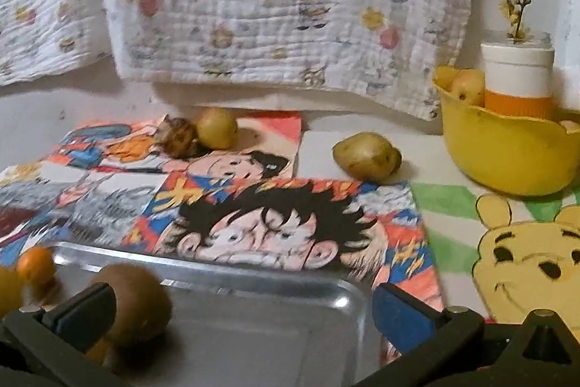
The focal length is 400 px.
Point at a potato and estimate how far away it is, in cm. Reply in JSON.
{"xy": [366, 156], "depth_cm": 37.9}
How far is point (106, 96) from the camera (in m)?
0.605
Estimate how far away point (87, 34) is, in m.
0.524
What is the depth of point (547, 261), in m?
0.263
